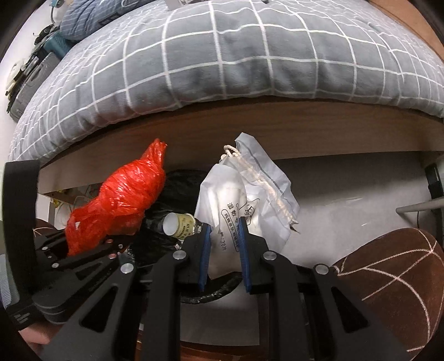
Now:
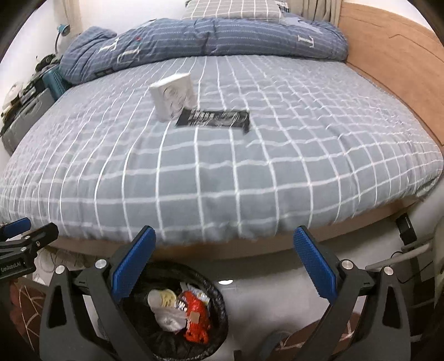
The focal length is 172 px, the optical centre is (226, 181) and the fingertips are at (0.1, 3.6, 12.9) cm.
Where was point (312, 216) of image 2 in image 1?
[357, 70]
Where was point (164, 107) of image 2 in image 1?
[176, 1]
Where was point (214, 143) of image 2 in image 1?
[230, 2]
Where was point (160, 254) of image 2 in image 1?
[174, 156]
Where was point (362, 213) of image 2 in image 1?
[407, 102]
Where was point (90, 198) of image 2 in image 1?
[89, 77]
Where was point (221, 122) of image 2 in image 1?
out of view
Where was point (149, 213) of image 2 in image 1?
[152, 57]
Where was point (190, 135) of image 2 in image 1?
[204, 3]
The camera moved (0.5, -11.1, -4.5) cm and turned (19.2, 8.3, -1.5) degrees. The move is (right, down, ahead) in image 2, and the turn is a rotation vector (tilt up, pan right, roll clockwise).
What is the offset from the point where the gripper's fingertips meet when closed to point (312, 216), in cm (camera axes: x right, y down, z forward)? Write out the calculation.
In image 1: (357, 70)
Lens distortion: too large to triangulate
Depth by eye ≈ 20.3 cm
Right of the camera ≈ 11.5 cm
Down from the camera ≈ 4.6 cm
Offset = (right, down, depth) − fingertips = (11.5, 4.6, 20.3) − (0.1, 3.6, 12.9) = (11.4, 1.0, 7.4) cm
Between the fingers? no
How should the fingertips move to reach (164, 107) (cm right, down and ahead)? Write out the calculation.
In image 1: (176, 1)
Lens distortion: too large to triangulate
Depth by eye ≈ 26.3 cm
Right of the camera ≈ -10.6 cm
Down from the camera ≈ -12.7 cm
Offset = (right, down, depth) − fingertips = (-10.6, -12.7, 26.3) − (0.1, 3.6, 12.9) = (-10.7, -16.3, 13.4) cm
Between the fingers? no
